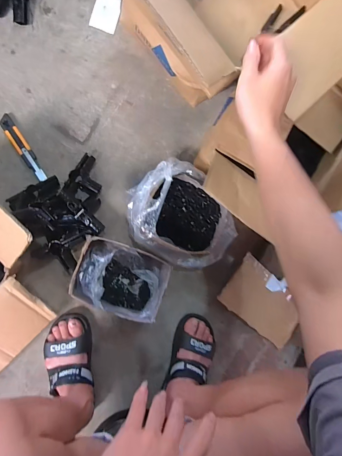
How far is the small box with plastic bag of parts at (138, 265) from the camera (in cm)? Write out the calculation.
Opposite edges: (76, 265), (163, 296)
Real size ≈ 22.0 cm
Apparent size = √((163 - 76)² + (296 - 265)²) = 92 px
Focal length ≈ 280 px
Depth = focal length · real size / apparent size = 280 · 22.0 / 92 = 67.0 cm
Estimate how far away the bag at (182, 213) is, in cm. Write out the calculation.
Opposite edges: (146, 173), (210, 265)
Real size ≈ 27.2 cm
Apparent size = √((210 - 146)² + (265 - 173)²) = 112 px
Depth = focal length · real size / apparent size = 280 · 27.2 / 112 = 68.0 cm
